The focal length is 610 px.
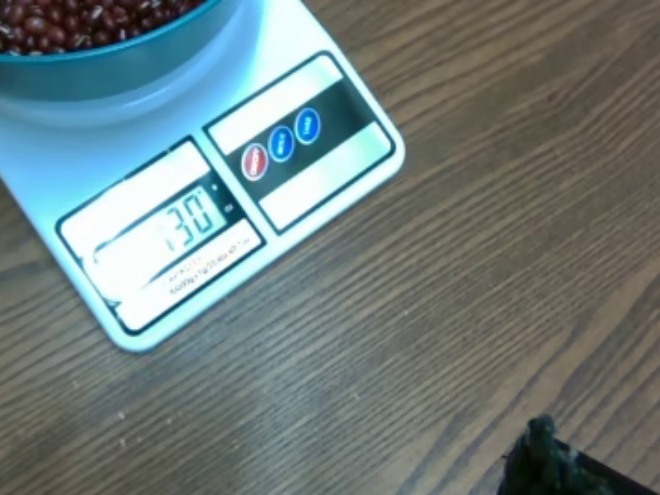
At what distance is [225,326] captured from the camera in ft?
0.831

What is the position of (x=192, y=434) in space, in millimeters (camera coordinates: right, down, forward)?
(-56, 76, 241)

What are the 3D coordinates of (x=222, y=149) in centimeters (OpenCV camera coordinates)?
(-4.6, -4.1, 25.0)

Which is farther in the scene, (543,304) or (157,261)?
(543,304)

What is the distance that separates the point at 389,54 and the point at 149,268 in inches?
6.21

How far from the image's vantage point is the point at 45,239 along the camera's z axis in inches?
8.86

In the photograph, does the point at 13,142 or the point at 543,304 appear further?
the point at 543,304

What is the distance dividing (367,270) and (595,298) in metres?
0.107

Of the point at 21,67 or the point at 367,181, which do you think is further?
the point at 367,181

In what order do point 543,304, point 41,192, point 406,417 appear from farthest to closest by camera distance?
point 543,304 > point 406,417 > point 41,192

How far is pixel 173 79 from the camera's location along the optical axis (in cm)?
23.6

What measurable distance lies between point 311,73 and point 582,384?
0.182 metres

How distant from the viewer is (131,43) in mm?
163

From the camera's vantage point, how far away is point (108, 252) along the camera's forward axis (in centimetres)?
23.1

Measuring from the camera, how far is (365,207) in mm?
280

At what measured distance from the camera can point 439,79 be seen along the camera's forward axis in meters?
0.305

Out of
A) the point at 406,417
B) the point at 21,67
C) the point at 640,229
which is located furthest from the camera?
the point at 640,229

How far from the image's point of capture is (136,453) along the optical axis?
0.234 metres

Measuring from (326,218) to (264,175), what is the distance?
32mm

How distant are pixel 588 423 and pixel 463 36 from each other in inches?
7.45

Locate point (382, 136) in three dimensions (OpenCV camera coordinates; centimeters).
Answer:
(2.2, -4.9, 27.2)

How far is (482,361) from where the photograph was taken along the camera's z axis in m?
0.278

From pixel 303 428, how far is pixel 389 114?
0.149 metres
